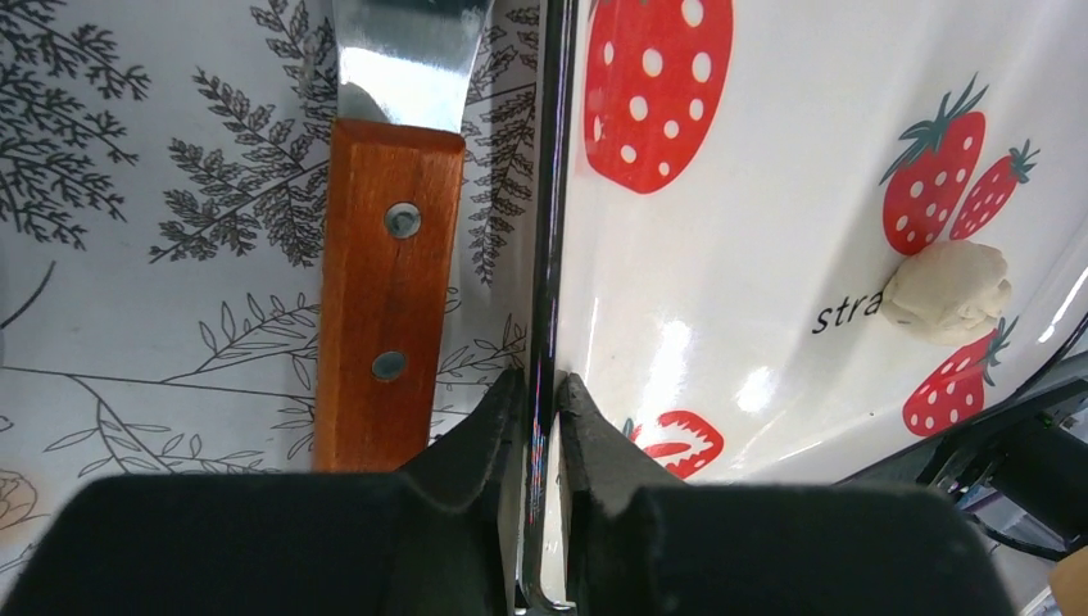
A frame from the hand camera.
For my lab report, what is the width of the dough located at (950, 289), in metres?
0.042 m

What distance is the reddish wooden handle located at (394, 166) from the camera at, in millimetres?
93 mm

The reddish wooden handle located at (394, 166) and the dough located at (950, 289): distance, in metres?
0.211 m

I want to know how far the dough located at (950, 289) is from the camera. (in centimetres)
20.5 cm

